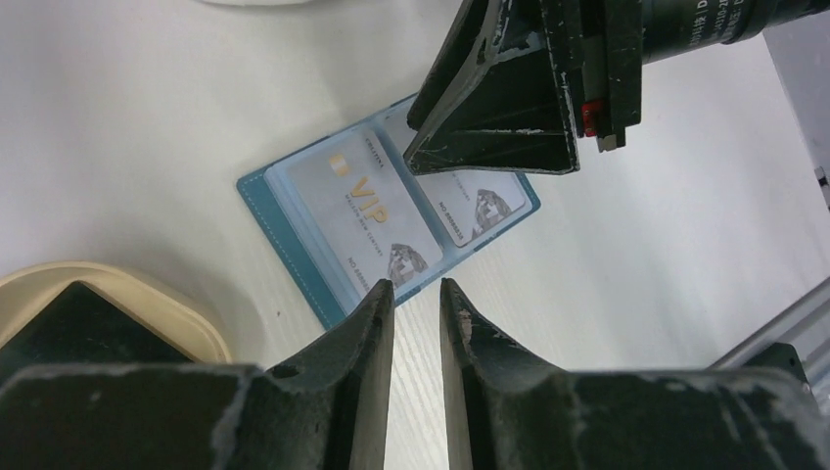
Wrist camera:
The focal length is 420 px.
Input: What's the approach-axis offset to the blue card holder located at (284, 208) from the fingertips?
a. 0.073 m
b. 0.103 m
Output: a. 0.073 m
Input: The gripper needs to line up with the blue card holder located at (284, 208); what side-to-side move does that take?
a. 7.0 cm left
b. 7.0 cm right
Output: a. 7.0 cm left
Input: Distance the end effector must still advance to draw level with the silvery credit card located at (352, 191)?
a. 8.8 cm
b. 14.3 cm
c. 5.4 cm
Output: a. 8.8 cm
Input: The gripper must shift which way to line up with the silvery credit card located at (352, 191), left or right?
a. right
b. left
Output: b. left
